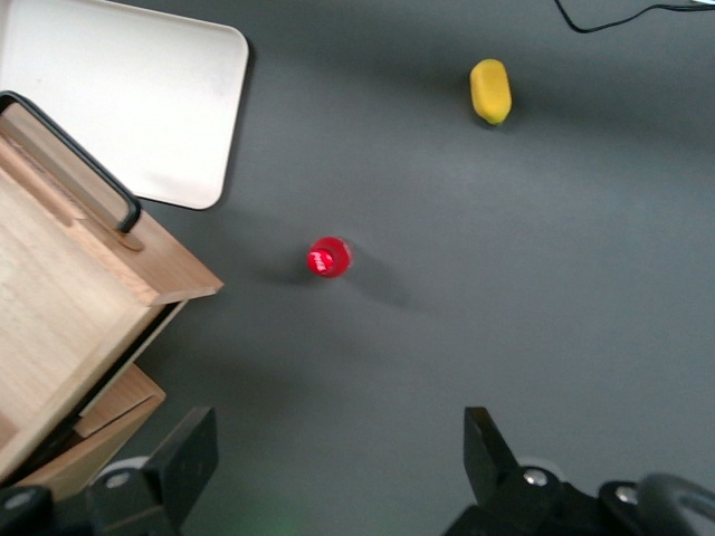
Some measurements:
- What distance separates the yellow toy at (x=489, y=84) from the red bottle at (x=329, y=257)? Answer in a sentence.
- The actual distance between the yellow toy at (x=489, y=84) and the red bottle at (x=329, y=257) is close to 13.1 in.
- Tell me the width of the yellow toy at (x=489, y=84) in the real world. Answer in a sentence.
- The breadth of the yellow toy at (x=489, y=84) is about 1.9 in.
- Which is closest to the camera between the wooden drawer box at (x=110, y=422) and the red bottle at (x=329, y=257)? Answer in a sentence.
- Looking at the wooden drawer box at (x=110, y=422) and the red bottle at (x=329, y=257), the camera sits closer to the red bottle.
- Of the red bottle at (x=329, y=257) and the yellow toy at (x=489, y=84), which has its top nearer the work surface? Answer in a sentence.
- Of the red bottle at (x=329, y=257) and the yellow toy at (x=489, y=84), the yellow toy is less tall.
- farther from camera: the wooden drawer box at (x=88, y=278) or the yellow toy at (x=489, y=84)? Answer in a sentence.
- Between the wooden drawer box at (x=88, y=278) and the yellow toy at (x=489, y=84), the more distant from the lens is the yellow toy.
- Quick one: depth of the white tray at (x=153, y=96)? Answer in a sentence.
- The white tray at (x=153, y=96) has a depth from the camera of 25.2 in.
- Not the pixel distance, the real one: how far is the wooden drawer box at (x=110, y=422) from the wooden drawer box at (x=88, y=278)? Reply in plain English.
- Straight-line distance, the wooden drawer box at (x=110, y=422) to the wooden drawer box at (x=88, y=278): 8.4 in.
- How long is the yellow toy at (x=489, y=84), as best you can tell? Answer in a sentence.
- The real-world length of the yellow toy at (x=489, y=84) comes to approximately 3.4 in.
